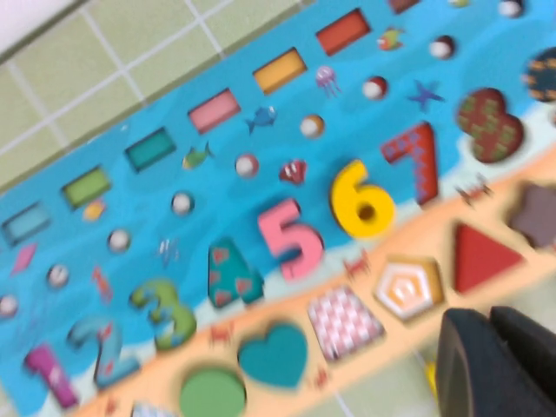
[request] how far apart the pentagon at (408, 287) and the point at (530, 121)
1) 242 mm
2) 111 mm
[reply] 2
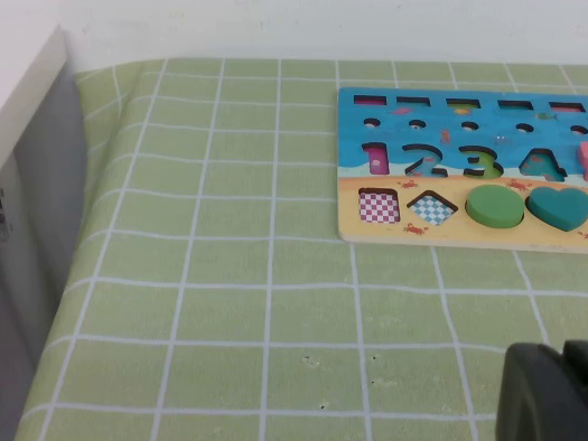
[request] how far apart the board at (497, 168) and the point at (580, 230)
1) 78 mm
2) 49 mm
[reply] 1
